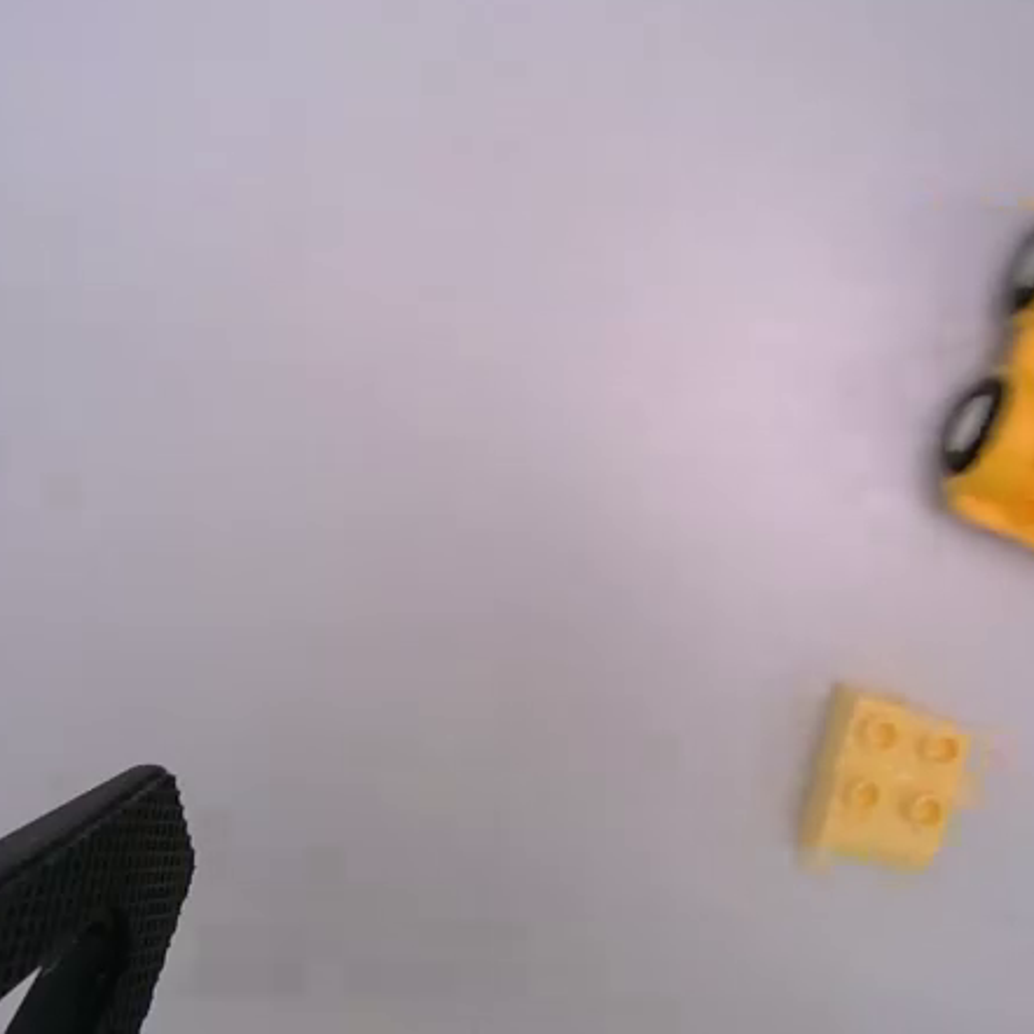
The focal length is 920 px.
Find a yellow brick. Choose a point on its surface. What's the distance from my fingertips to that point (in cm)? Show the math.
Where the fingertips would meet: pixel (630, 813), depth ≈ 9.5 cm
Yellow brick: pixel (890, 775), depth ≈ 23.5 cm
Forward = object depth - fingertip depth = 23.5 - 9.5 = 14.0 cm
Right of the fingertips ≈ 6.8 cm
Down from the fingertips ≈ 4.2 cm
Total distance = √(forward² + right² + down²) = √(14.0² + 6.8² + 4.2²) = 16.1 cm
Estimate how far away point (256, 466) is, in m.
0.25
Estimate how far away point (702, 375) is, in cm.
25.5
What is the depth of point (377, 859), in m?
0.25
